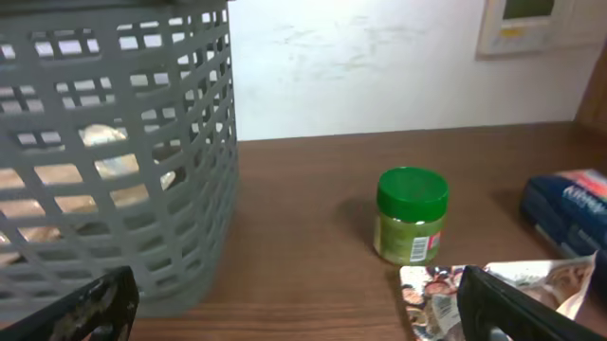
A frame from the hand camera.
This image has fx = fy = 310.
**Because of the green-lidded jar, which side of the frame is the risky lane, left or right?**
right

**If the photo were rotated 90 degrees counterclockwise, would the green-lidded jar appear below or above the printed snack packet at (553, 280)?**
below

**Was the camera aimed too far left to have the blue tissue pack centred?**
yes

